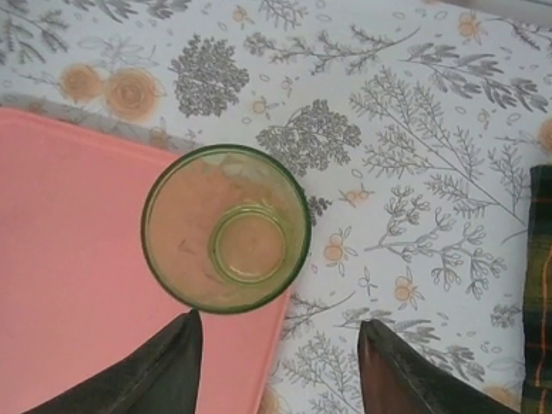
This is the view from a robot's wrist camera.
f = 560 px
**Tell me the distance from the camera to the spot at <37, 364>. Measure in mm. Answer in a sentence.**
Measured from the camera, the spot at <37, 364> is 406 millimetres away.

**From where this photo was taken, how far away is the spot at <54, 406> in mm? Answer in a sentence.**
The spot at <54, 406> lies at roughly 85 millimetres from the camera.

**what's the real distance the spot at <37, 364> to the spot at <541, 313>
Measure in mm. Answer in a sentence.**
The real-world distance between the spot at <37, 364> and the spot at <541, 313> is approximately 361 millimetres.

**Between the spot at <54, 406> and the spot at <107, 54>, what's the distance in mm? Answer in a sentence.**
The spot at <107, 54> lies at a distance from the spot at <54, 406> of about 393 millimetres.

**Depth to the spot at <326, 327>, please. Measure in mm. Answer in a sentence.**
The range from the camera to the spot at <326, 327> is 402 millimetres.

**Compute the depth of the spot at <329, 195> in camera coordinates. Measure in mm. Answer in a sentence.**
The estimated depth of the spot at <329, 195> from the camera is 414 millimetres.

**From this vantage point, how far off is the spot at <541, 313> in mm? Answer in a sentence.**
The spot at <541, 313> has a depth from the camera of 371 millimetres.

